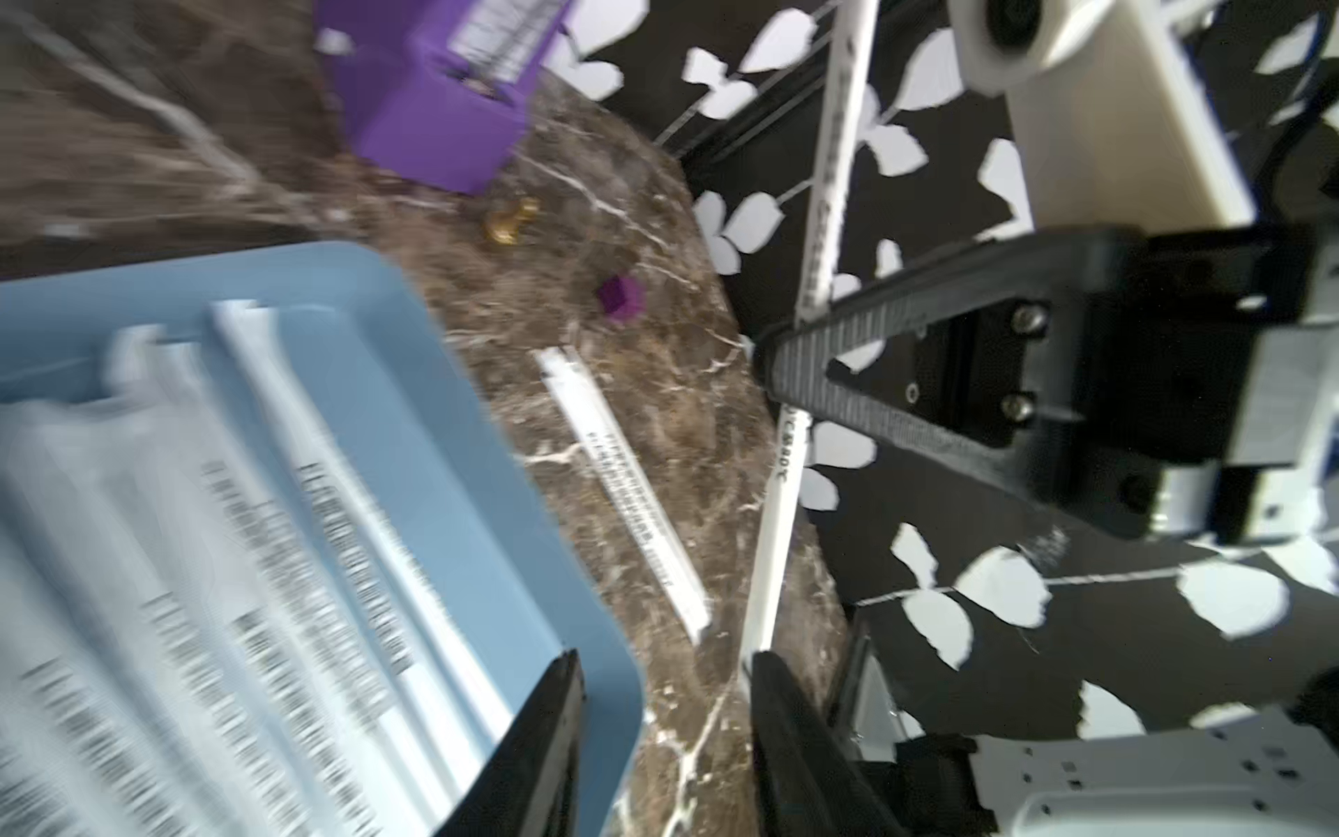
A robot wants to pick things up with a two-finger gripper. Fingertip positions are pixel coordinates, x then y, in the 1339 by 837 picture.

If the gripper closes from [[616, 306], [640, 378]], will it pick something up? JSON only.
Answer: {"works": false, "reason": "finger_hits_object"}

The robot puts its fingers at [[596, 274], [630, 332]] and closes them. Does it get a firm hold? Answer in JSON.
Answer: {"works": true}

